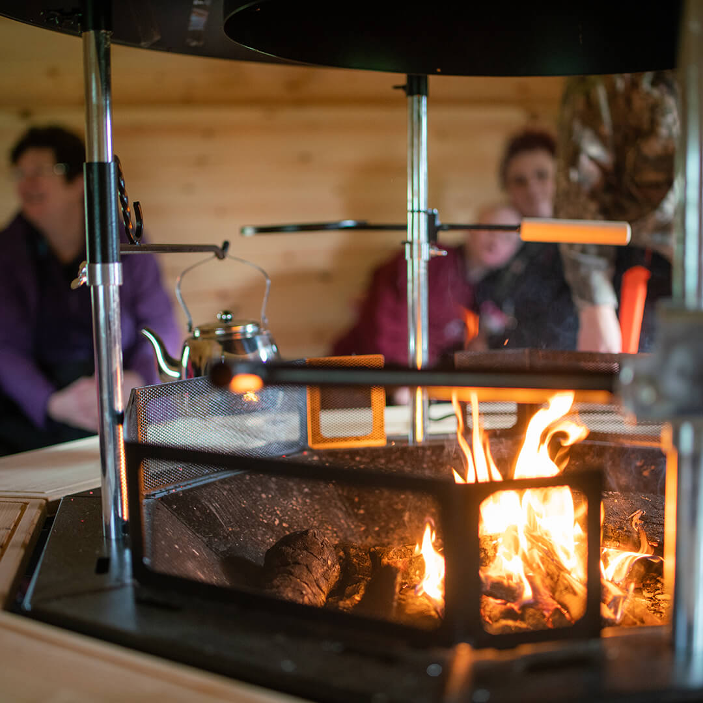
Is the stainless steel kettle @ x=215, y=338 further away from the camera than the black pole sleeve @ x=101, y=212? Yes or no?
Yes.
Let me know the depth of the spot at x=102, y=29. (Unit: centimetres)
Around 162 centimetres.
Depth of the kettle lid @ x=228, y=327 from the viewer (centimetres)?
About 189 centimetres from the camera.
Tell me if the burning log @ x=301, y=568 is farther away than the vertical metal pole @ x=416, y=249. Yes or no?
No.
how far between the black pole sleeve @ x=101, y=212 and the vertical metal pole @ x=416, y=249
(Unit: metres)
It's about 0.60 metres.
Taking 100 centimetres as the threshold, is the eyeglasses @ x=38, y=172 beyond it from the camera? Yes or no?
Yes.
